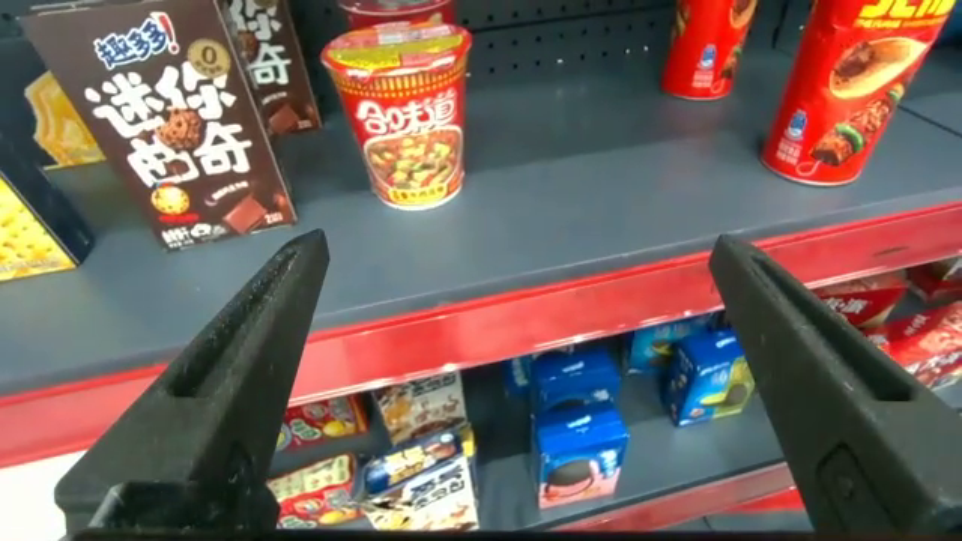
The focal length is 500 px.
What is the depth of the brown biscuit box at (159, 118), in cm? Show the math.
Actual span ≈ 8.8 cm
Edges: (96, 140), (250, 88)
Span in the image = √((250 − 96)² + (140 − 88)²) = 163 px
Distance from the camera = focal length × actual span ÷ span in the image = 500 × 8.8 ÷ 163 = 27.0 cm
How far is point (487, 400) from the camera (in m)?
0.655
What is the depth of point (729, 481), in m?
0.612
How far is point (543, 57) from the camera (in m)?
0.505
